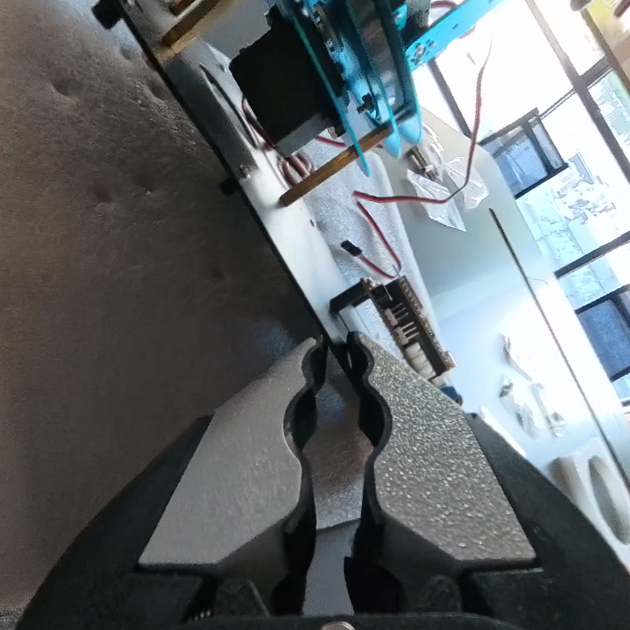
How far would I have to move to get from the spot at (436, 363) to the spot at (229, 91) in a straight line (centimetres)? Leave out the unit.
15.5
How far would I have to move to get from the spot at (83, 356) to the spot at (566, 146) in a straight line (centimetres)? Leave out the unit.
405.7
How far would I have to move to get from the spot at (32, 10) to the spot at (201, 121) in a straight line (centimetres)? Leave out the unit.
14.0
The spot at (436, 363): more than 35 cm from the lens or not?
No
